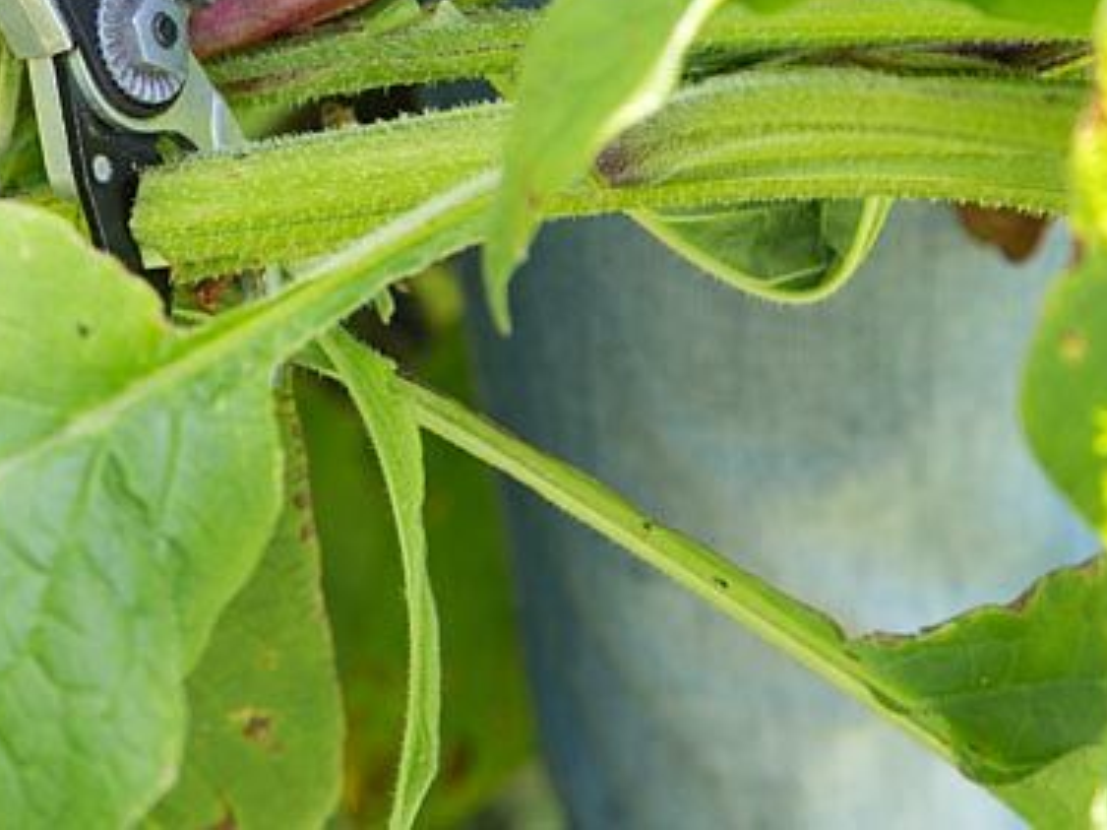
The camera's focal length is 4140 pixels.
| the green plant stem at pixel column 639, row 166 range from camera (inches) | 31 |
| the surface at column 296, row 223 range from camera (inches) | 32 |
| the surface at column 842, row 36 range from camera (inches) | 31 |
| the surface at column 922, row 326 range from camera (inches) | 41 |
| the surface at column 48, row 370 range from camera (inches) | 29 |
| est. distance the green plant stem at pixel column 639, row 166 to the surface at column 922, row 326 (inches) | 12 |
